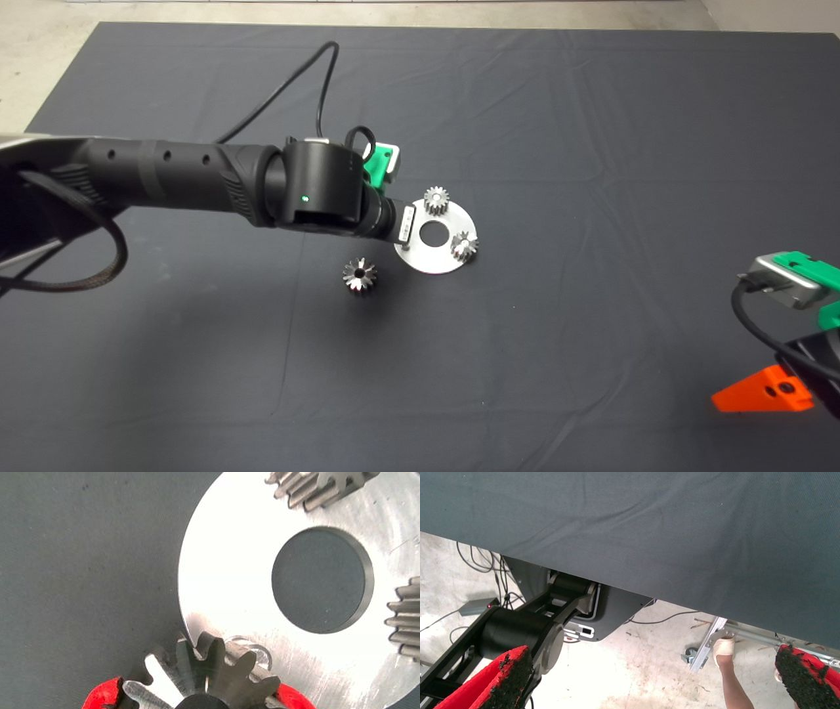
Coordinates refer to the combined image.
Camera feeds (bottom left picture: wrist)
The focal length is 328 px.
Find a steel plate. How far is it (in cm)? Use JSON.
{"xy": [226, 557], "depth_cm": 15.4}
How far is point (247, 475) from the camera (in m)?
0.15
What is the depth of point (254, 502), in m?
0.15
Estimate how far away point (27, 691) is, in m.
0.16
